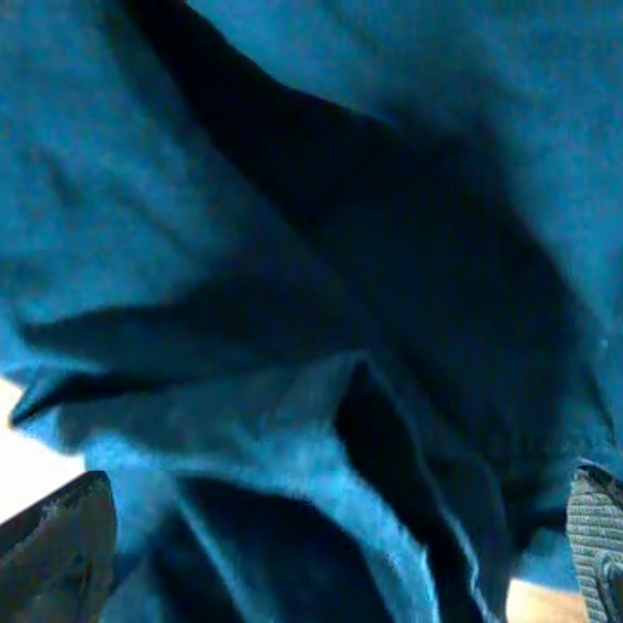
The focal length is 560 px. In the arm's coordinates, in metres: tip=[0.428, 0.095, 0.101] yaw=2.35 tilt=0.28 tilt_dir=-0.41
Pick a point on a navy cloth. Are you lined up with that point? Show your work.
Navy cloth: pixel (398, 253)
Where the gripper would land: (419, 274)
Offset right in the picture: about -0.007 m
Offset up in the picture: about 0.006 m
Picture right, in the arm's axes = (cos(yaw), sin(yaw)) = (cos(2.35), sin(2.35)) = (-0.703, 0.711)
Picture up, in the arm's axes = (-sin(yaw), cos(yaw)) = (-0.711, -0.703)
Move = offset right * picture right + offset up * picture up = -0.007 * (-0.703, 0.711) + 0.006 * (-0.711, -0.703) = (0.001, -0.009) m
Goal = tip + move = (0.428, 0.095) + (0.001, -0.009) = (0.429, 0.086) m
Distance to move = sqrt(0.001^2 + (-0.009)^2) = 0.009 m
Lined up (within 0.02 m)? 0.009 < 0.02, so yes
